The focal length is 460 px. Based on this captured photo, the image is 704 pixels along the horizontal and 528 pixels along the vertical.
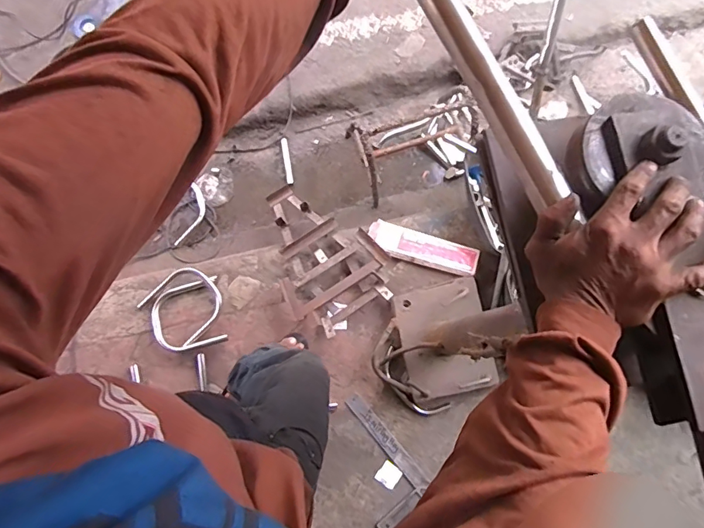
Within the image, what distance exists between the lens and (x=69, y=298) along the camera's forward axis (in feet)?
0.771

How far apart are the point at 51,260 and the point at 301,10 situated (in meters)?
0.254

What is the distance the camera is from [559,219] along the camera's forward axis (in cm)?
40.5

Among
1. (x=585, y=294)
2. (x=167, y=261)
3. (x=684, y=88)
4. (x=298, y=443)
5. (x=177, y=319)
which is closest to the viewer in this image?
(x=585, y=294)

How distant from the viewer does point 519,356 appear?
16.09 inches

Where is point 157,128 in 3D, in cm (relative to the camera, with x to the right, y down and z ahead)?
(-10.0, -7.0, 23.4)

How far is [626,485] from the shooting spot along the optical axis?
1392 millimetres

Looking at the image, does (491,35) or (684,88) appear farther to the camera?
(491,35)

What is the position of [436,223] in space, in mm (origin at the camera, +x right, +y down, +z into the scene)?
(265, -128, 1444)

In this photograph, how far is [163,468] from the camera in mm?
175

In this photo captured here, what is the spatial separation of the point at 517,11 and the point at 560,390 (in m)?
1.695

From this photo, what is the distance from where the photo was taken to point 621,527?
1.368 meters

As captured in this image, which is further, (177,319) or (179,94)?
(177,319)

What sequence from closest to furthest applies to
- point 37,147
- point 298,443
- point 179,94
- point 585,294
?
point 37,147
point 179,94
point 585,294
point 298,443

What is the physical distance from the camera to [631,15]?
64.42 inches

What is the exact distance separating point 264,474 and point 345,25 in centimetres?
157.0

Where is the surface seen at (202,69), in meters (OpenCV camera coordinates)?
(-0.088, -0.114, 0.266)

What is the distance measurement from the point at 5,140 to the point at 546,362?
0.386m

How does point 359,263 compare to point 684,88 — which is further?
point 359,263

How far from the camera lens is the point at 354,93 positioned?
1.612 metres

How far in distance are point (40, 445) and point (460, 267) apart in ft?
4.128

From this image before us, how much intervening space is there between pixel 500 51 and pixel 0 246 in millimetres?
1763

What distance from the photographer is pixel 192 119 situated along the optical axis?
26.3 centimetres
